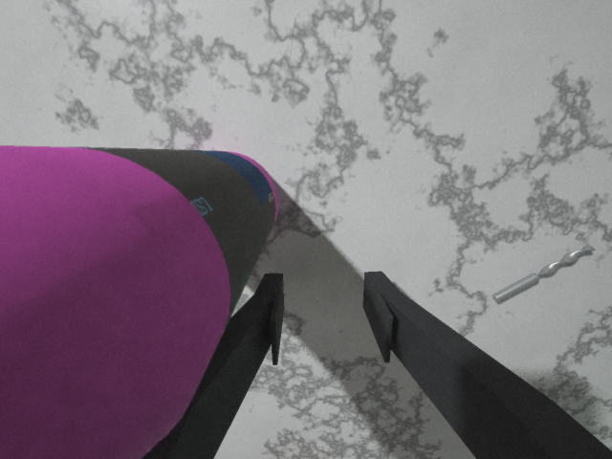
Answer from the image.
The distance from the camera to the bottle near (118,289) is 3.0 centimetres.
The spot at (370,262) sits 15.5 centimetres from the camera.
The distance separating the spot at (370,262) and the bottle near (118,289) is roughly 13.8 centimetres.
